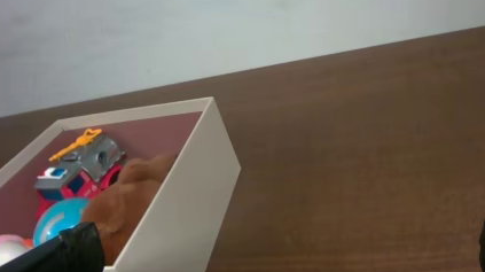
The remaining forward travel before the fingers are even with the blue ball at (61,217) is 16 centimetres.
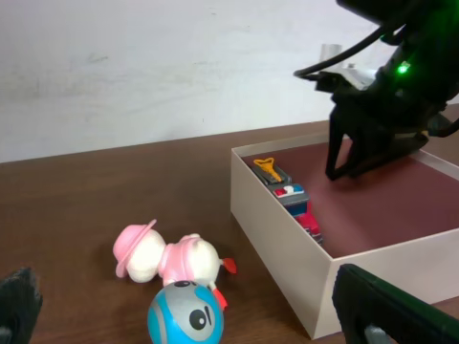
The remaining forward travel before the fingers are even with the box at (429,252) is 11 centimetres.
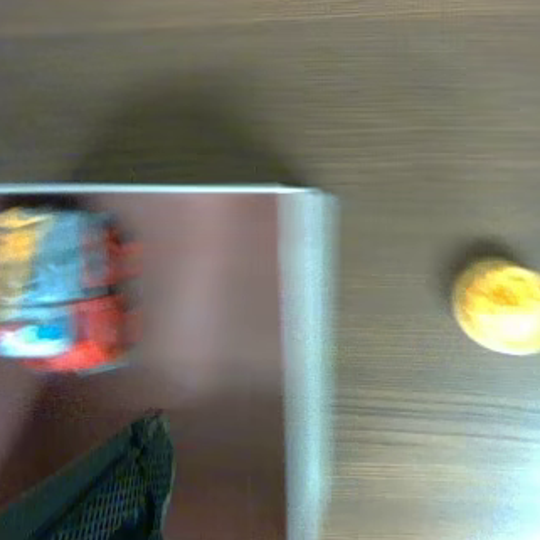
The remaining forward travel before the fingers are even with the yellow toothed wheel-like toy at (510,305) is 20 centimetres.
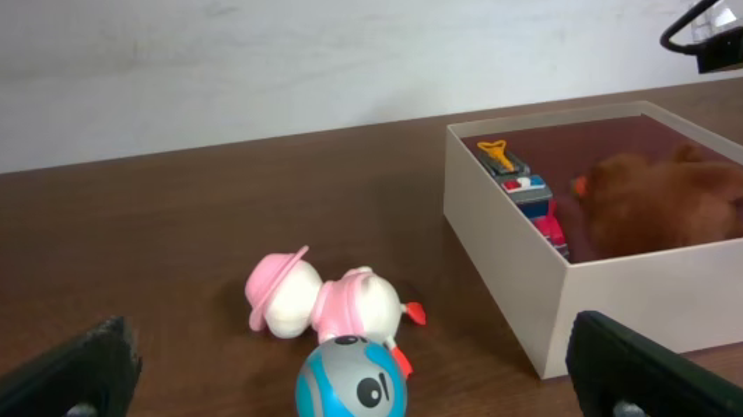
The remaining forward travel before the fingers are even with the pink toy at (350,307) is 15 centimetres.
